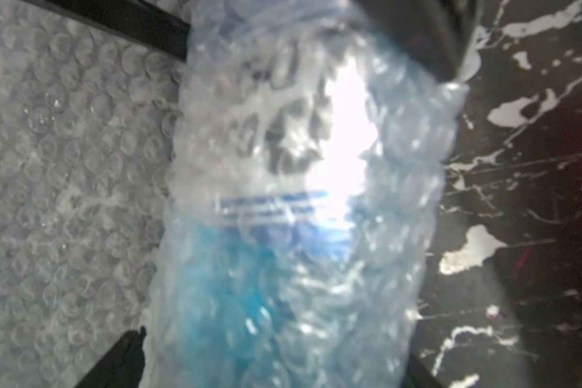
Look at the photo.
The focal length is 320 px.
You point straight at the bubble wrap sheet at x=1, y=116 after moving 111 millimetres left and 43 millimetres up.
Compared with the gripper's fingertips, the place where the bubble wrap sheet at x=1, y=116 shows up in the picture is higher.
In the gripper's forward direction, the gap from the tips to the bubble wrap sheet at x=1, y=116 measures 70 millimetres.
